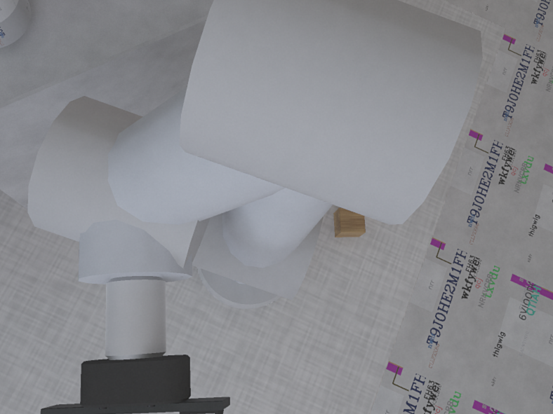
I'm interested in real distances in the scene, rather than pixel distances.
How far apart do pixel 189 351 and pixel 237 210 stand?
35.1cm

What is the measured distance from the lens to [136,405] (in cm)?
35.2

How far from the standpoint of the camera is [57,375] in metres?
0.661

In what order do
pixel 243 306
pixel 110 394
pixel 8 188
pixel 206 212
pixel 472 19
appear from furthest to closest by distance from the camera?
pixel 472 19 → pixel 243 306 → pixel 8 188 → pixel 110 394 → pixel 206 212

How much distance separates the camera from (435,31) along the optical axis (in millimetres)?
231

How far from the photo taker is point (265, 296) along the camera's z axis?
2.240 ft

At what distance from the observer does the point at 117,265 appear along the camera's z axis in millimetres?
353

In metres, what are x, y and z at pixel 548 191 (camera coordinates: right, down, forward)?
(0.842, -0.048, 1.639)

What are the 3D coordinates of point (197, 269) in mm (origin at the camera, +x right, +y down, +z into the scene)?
(-103, 81, 687)

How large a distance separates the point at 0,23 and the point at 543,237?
5.150 feet

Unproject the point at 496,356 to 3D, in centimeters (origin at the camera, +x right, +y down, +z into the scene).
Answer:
(61.9, 42.3, 148.9)

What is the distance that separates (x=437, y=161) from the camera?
0.740 ft

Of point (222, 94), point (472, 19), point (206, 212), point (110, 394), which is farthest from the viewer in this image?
point (472, 19)

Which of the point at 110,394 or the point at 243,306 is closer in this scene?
the point at 110,394

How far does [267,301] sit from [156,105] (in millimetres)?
280

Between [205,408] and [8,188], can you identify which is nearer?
[205,408]

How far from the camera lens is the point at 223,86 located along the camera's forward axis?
0.730 feet

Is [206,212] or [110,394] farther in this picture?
[110,394]

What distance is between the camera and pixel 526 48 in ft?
5.776

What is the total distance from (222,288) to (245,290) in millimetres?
31

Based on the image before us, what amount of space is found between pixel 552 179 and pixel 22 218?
1532 millimetres

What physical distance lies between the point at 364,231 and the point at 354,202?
47.6cm

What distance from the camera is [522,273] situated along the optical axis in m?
1.561
